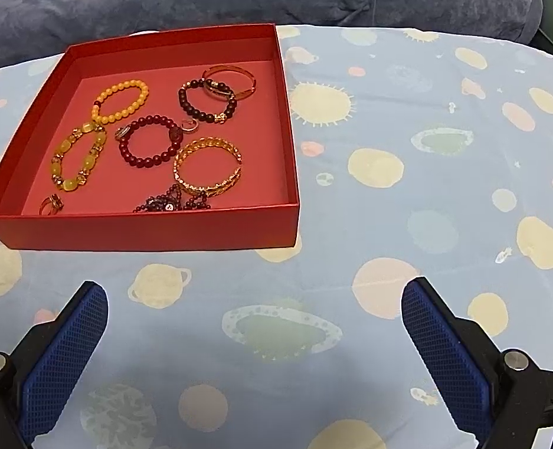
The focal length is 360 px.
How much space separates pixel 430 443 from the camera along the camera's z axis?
18.0 centimetres

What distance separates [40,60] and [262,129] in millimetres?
375

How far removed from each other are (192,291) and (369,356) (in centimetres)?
12.2

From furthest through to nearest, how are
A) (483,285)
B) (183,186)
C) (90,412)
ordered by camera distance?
(183,186) → (483,285) → (90,412)

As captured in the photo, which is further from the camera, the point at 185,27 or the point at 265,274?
the point at 185,27

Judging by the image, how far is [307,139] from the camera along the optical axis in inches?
12.42

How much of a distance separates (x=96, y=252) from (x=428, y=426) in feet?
0.844

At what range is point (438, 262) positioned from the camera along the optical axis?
0.817 ft

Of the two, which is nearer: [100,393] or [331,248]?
[100,393]

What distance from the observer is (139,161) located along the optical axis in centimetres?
29.2

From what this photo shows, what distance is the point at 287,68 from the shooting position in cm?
36.9

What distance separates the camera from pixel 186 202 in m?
0.254

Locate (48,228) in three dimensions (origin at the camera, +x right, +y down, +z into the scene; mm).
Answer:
(-158, 7, 220)

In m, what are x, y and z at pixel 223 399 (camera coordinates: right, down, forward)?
(-0.030, 0.106, 0.200)

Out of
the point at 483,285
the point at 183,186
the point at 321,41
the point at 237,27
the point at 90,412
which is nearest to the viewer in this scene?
the point at 90,412

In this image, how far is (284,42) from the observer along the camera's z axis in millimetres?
397

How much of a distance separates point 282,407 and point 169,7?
2.753ft

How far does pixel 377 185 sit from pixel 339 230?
0.054 m

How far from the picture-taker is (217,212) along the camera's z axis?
21.4cm

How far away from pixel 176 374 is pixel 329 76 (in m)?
0.320

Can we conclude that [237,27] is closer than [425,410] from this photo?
No

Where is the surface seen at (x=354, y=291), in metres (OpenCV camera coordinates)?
(0.052, 0.045, 0.239)

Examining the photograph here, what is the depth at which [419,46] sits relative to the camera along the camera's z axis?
410 mm
